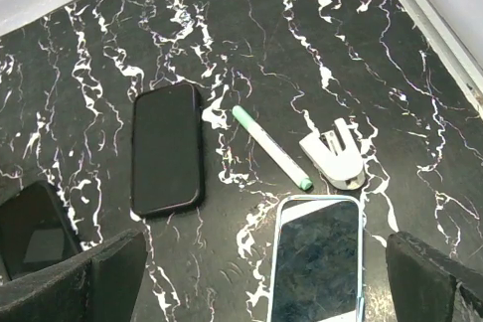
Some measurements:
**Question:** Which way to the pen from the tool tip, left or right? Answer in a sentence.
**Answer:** In this image, the pen sits on the gripper's left.

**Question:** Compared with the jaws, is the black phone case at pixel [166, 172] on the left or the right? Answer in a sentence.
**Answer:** The side of the gripper that the black phone case at pixel [166, 172] is on is the left.

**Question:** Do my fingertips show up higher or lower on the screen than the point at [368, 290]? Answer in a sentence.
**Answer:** The fingertips are higher in the image.

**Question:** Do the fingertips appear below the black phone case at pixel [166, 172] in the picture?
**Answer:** Yes.

